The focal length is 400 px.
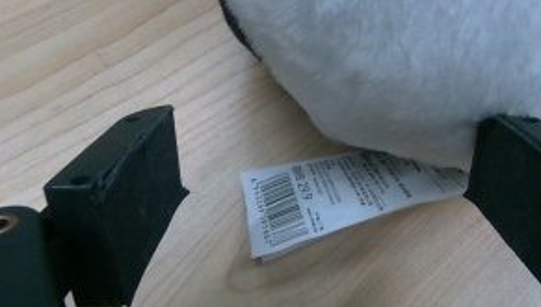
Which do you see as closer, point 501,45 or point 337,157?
point 501,45

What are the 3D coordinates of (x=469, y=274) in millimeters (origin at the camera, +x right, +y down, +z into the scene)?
(63, 38, 123)

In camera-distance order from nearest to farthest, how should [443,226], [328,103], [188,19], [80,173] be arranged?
1. [80,173]
2. [328,103]
3. [443,226]
4. [188,19]

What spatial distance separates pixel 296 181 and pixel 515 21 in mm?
80

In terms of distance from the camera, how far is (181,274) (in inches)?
5.01

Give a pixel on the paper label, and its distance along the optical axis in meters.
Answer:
(344,201), 0.132 meters

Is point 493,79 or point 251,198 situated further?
point 251,198

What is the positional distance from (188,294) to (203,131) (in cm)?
5.7

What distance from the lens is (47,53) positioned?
17.1 centimetres

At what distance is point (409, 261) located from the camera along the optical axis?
4.95 inches

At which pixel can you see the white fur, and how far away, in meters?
[465,25], 0.087 meters

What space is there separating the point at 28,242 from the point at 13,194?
90 mm

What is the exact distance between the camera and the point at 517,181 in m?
0.081

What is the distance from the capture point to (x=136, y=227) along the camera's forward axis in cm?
8.4

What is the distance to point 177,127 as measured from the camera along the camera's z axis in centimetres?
15.1

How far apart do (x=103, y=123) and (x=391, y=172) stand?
10.6cm

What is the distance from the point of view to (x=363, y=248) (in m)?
0.128

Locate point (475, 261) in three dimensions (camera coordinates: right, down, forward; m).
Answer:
(0.066, 0.035, 0.125)

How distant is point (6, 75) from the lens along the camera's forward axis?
0.166m
